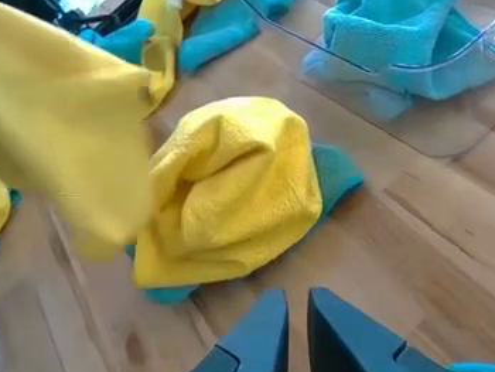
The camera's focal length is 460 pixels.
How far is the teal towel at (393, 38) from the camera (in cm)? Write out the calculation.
Actual size ≈ 13.9 cm
Endpoints: (308, 74), (458, 11)
Size in the image = sqrt((458 - 308)^2 + (74 - 11)^2) = 163 px
Depth = focal length * actual size / size in the image = 460 * 13.9 / 163 = 39.2 cm
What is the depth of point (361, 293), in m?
0.33
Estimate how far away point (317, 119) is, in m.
0.44
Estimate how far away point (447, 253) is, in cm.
32.0
